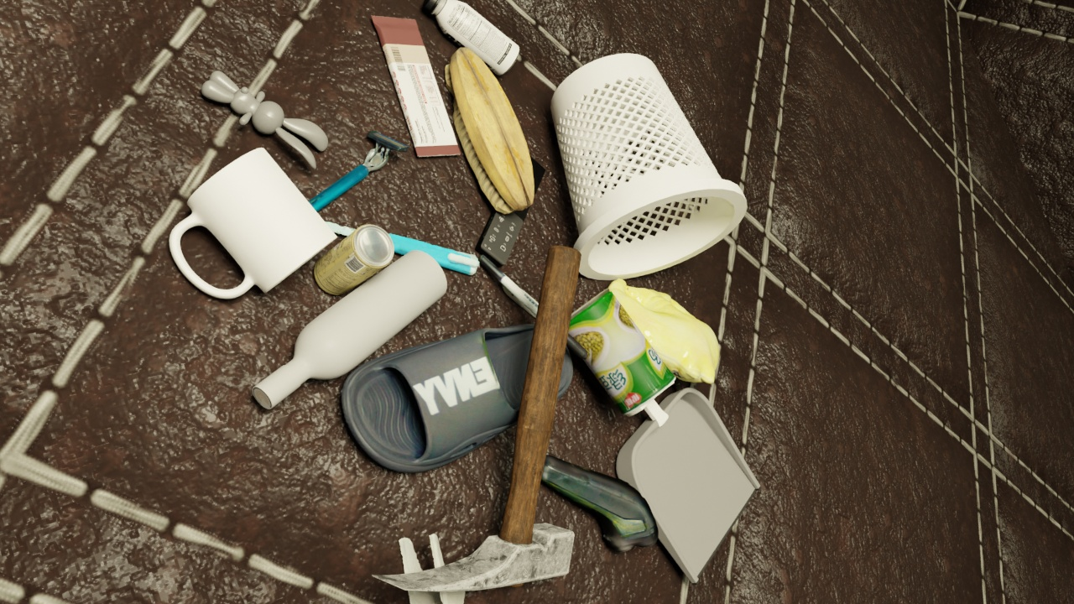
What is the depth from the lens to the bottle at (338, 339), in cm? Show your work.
Opposite edges: (256, 401), (438, 264)
True span across the line of sight ≈ 19.3 cm
Span in pixels = √((438 − 256)² + (401 − 264)²) = 228 px
Focal length ≈ 770 px
Distance = focal length × true span / span in pixels = 770 × 19.3 / 228 = 65.2 cm
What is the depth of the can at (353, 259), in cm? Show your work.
Opposite edges: (320, 288), (388, 233)
True span across the line of sight ≈ 7.5 cm
Span in pixels = √((388 − 320)² + (288 − 233)²) = 87 px
Distance = focal length × true span / span in pixels = 770 × 7.5 / 87 = 66.4 cm
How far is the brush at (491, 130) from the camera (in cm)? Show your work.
Opposite edges: (457, 49), (522, 210)
True span across the line of sight ≈ 18.6 cm
Span in pixels = √((522 − 457)² + (210 − 49)²) = 174 px
Distance = focal length × true span / span in pixels = 770 × 18.6 / 174 = 82.3 cm
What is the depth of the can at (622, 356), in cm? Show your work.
Opposite edges: (580, 307), (665, 421)
True span across the line of sight ≈ 14.8 cm
Span in pixels = √((665 − 580)² + (421 − 307)²) = 142 px
Distance = focal length × true span / span in pixels = 770 × 14.8 / 142 = 80.3 cm
